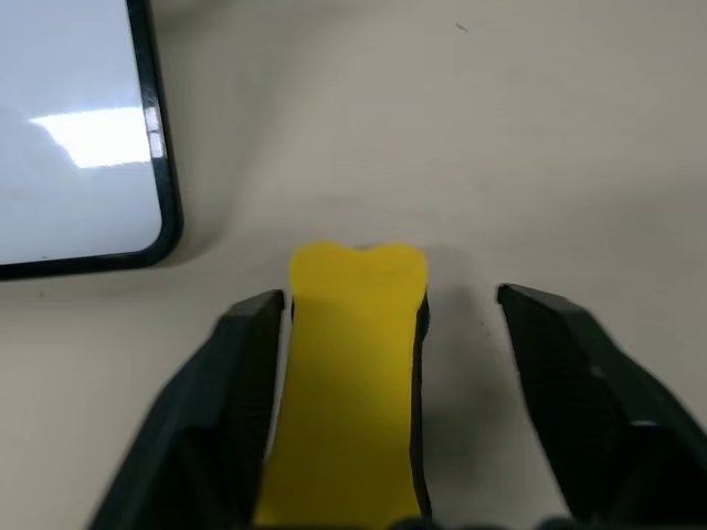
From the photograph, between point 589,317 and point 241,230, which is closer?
point 589,317

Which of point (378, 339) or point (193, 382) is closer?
point (193, 382)

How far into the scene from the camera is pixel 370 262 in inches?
4.02

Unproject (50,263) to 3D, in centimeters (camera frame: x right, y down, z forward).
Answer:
(-7.7, 0.0, 11.1)

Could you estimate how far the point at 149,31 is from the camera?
0.339ft

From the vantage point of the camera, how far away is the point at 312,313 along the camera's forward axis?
0.318 feet

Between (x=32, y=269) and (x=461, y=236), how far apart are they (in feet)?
0.376

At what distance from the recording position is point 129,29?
0.337 ft

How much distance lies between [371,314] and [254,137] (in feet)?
0.209

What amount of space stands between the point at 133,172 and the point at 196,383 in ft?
0.217

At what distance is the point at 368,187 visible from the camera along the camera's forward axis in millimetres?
125

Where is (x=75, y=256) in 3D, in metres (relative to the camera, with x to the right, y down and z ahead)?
(-0.070, -0.002, 0.111)

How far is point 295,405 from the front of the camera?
8.8 cm

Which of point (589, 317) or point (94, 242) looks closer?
point (589, 317)

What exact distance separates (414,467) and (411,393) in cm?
1.4

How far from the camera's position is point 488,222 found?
0.124 m

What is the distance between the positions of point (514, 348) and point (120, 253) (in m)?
0.101

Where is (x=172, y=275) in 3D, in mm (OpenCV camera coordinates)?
(-48, 3, 119)

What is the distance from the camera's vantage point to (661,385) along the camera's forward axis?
0.067 meters

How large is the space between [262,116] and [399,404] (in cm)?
8.8

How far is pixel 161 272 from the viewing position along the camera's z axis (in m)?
0.119
